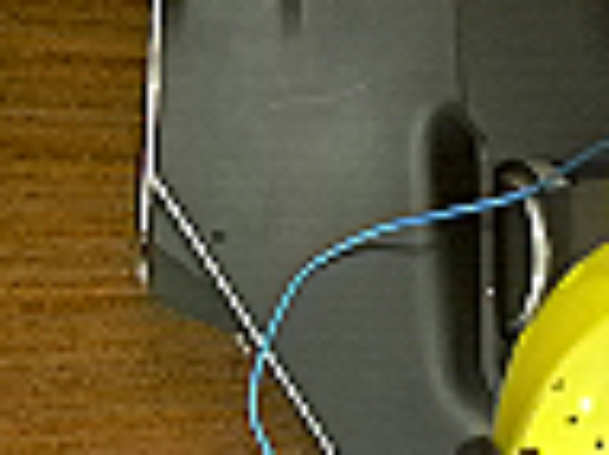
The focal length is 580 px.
**Question:** From this vantage point, how far off is pixel x=349, y=413? Use millimetres. Leave out the unit.
**Answer:** 380

**Question:** What's the depth of pixel x=214, y=291 in this frame? Use millimetres. Leave out the unit.
**Answer:** 438

**Question:** Tell me the distance from the viewpoint to pixel x=548, y=336. Use millimetres. Leave out the unit.
**Answer:** 125

**Question:** What's the depth of pixel x=580, y=99 in this frame? Use millimetres. Leave out the unit.
**Answer:** 492

**Question:** How far off is pixel x=278, y=349 from whoever took this picture? Use millimetres. Leave out the unit.
**Answer:** 385

